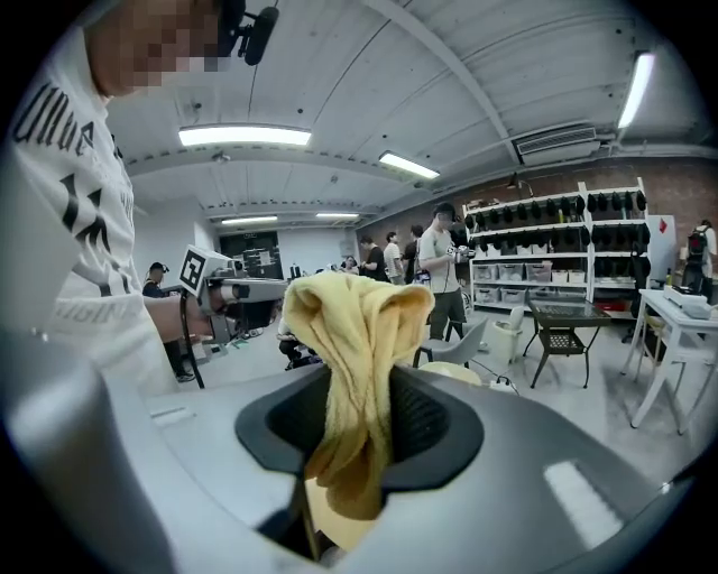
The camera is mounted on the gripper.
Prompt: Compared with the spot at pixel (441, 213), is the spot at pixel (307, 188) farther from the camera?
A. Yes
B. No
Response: A

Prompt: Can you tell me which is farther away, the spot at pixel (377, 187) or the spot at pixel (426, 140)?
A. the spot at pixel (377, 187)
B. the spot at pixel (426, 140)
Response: A

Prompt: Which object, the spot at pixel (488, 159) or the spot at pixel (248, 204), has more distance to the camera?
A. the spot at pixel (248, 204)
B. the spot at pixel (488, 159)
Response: A

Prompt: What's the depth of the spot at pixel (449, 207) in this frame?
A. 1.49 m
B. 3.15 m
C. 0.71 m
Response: A

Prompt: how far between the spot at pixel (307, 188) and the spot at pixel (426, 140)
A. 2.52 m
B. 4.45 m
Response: A

